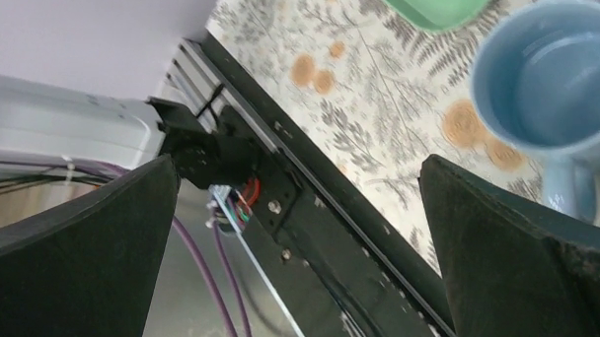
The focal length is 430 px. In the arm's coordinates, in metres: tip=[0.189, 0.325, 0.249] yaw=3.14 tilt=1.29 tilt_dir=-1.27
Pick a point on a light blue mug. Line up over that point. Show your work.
Light blue mug: pixel (576, 86)
Going straight down, the gripper lands at: (542, 199)
Error right in the image ≈ 0.036 m
Error up in the image ≈ 0.077 m
Image right, in the arm's axes = (cos(yaw), sin(yaw)) = (cos(3.14), sin(3.14)) = (-1.000, 0.002)
Image up, in the arm's axes = (-sin(yaw), cos(yaw)) = (-0.002, -1.000)
Move = error right × image right + error up × image up = 0.036 × (-1.000, 0.002) + 0.077 × (-0.002, -1.000) = (-0.036, -0.077) m
Target = tip + move = (0.189, 0.325) + (-0.036, -0.077) = (0.153, 0.248) m
Distance to move = √((-0.036)² + (-0.077)²) = 0.085 m
Lined up before moving (within 0.02 m)? 0.085 ≥ 0.02, so no
